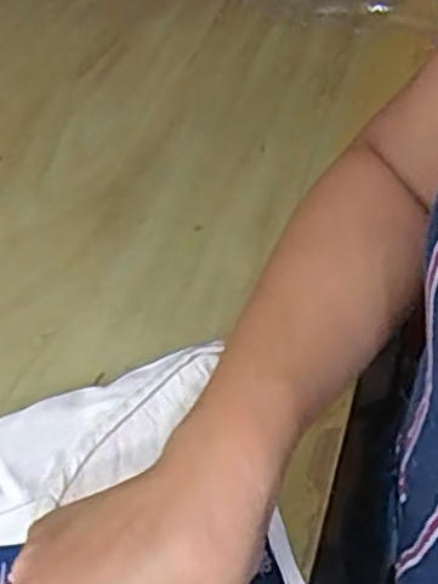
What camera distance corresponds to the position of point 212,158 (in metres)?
0.54

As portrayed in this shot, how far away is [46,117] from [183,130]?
10.9cm

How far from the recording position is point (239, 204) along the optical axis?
0.51 metres

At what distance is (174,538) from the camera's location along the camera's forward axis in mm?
260

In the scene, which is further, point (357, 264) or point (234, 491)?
point (357, 264)

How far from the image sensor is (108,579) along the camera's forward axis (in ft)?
0.83

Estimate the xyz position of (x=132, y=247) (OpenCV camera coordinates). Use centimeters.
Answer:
(-5.6, -3.0, 49.7)

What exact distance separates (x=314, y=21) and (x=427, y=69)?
32.2 centimetres

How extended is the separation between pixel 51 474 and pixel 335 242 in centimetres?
17.3

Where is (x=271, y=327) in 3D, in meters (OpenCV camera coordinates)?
(0.021, 0.013, 0.314)

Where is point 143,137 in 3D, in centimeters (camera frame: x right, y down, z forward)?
(-5.6, -11.5, 55.8)

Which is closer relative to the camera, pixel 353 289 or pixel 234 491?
pixel 234 491

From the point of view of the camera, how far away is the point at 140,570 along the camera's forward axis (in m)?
0.26

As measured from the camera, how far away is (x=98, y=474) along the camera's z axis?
0.38 meters

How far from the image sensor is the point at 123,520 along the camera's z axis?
26.8 cm

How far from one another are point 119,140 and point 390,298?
0.29 metres

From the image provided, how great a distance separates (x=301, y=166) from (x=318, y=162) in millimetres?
13

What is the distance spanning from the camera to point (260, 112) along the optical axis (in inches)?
22.57

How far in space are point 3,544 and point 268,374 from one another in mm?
153

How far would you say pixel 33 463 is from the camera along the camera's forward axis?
0.38 metres
